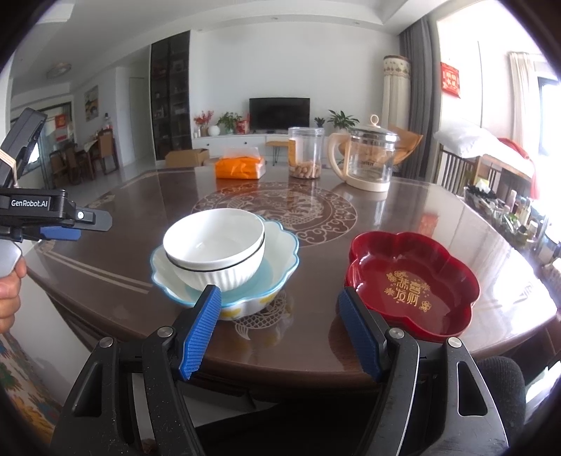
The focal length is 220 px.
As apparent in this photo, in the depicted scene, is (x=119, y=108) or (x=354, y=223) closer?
(x=354, y=223)

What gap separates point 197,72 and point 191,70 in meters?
0.119

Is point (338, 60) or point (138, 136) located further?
point (138, 136)

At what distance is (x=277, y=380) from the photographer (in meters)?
0.167

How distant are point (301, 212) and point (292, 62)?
3.021 m

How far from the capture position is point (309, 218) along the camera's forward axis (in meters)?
0.422

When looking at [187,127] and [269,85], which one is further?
[187,127]

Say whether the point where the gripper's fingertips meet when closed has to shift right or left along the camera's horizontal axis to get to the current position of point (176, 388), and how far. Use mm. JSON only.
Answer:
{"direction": "left", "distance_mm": 32}

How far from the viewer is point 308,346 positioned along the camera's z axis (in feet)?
0.629

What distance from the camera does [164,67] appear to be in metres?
2.364

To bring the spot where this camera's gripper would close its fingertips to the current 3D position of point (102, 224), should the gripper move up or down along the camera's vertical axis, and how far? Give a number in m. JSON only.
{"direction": "up", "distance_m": 0.043}

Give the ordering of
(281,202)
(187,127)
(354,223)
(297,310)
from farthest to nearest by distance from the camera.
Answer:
(187,127), (281,202), (354,223), (297,310)

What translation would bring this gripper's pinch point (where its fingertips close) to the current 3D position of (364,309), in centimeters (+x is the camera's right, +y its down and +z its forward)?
(3.9, -0.1, -4.0)

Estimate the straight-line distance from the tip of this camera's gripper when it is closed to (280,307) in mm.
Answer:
118

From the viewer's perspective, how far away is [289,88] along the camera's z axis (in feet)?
8.382

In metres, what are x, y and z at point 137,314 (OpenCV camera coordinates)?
(-0.170, 0.101, 0.210)

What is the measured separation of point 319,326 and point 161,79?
3.915 metres

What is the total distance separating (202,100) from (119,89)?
2.187 meters

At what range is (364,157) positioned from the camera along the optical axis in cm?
55.2

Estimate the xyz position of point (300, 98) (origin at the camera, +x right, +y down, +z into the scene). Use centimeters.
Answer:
(31.9, -184.3, 256.8)

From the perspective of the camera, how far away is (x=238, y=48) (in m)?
2.311

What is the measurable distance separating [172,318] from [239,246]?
11.7 cm

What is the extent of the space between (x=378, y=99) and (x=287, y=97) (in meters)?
1.305

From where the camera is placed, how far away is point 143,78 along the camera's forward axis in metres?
3.055

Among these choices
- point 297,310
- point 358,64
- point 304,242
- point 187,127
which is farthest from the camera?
point 187,127

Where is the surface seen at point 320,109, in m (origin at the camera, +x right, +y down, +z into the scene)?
(0.595, -1.710, 2.629)

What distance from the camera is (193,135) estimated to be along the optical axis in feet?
9.606
